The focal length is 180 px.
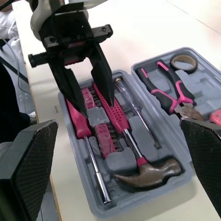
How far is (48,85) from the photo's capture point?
13.15 inches

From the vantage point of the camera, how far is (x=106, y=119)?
0.254 metres

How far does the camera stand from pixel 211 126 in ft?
0.261

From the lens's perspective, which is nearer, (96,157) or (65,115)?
(96,157)

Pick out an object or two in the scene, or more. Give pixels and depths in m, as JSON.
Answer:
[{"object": "grey tool case", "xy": [94, 203], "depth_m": 0.191}, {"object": "hammer", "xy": [149, 173], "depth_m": 0.203}]

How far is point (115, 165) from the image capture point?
21.2 centimetres

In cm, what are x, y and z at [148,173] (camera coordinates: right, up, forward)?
(4.3, -7.1, 20.3)

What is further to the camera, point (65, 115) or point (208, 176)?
point (65, 115)

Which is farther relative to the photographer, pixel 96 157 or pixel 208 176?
pixel 96 157

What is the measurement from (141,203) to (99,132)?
3.84 inches

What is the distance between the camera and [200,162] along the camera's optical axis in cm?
8.5

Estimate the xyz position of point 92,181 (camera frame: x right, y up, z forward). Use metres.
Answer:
(-0.022, -0.084, 0.210)

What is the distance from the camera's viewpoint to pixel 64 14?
6.98 inches

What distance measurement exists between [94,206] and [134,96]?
6.29 inches

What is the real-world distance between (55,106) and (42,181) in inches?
9.25

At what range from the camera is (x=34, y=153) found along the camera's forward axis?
69mm

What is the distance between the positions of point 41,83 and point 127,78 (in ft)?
0.549

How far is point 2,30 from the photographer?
944 millimetres
